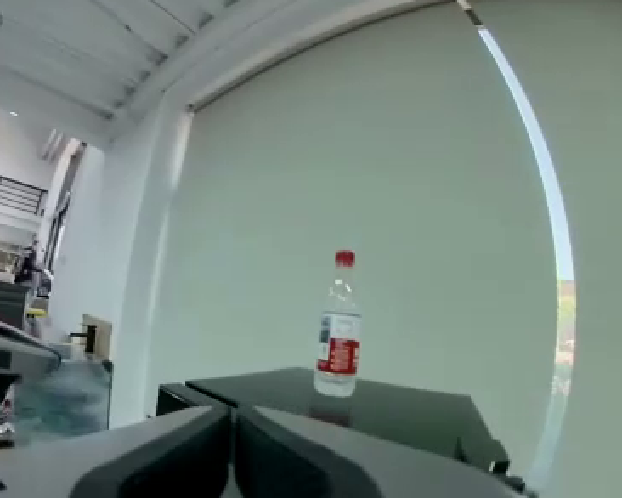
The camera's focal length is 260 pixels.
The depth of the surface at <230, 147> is 1.338 meters.
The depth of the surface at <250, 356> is 0.953 meters.
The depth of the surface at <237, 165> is 1.274 meters.
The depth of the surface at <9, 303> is 1.229 meters.
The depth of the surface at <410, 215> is 0.849 meters.
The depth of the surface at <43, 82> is 1.263 meters.
